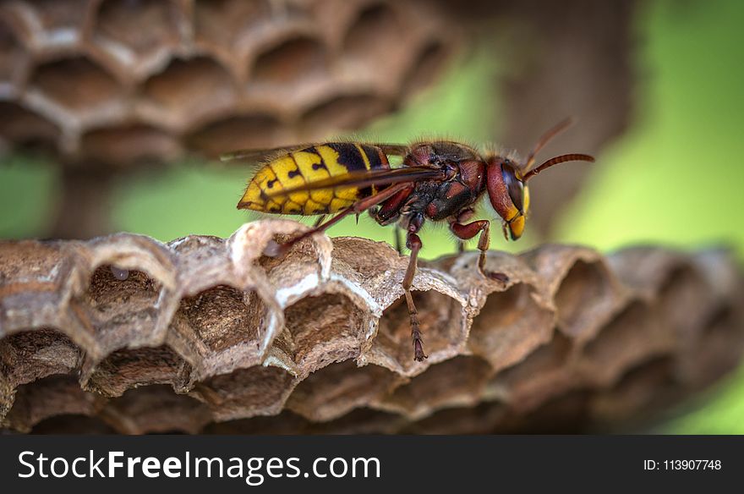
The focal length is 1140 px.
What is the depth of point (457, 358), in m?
0.082
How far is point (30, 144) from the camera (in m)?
0.100
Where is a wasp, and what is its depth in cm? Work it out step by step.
Location: (399, 191)
Edges: (221, 158), (592, 161)
Span in pixels = √((592 - 221)² + (161 - 158)²) = 371 px
True span ≈ 3.0 cm
Distance from the camera = focal length × true span / span in pixels = 1140 × 3.0 / 371 = 9.2 cm
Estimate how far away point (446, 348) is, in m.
0.081
